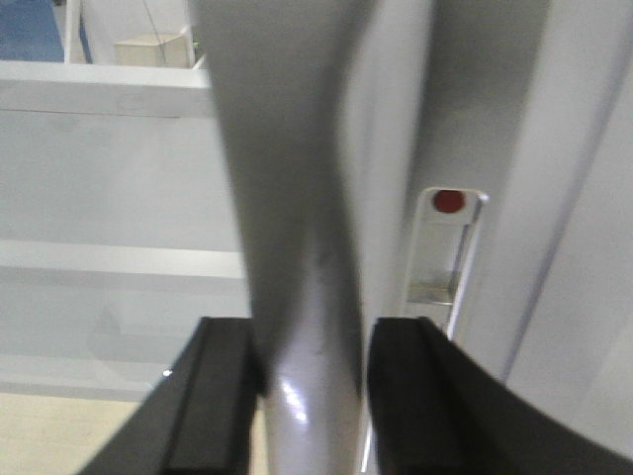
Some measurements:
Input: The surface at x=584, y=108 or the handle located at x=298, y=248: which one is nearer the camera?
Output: The handle located at x=298, y=248.
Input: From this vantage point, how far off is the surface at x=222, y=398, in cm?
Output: Around 7.6 cm.
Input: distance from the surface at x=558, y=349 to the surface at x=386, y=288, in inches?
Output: Around 2.9 in.
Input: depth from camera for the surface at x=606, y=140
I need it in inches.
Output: Around 6.0 in.
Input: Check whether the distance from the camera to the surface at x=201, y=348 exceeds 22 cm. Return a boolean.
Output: False
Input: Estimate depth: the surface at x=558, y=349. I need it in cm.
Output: Around 19.6 cm.
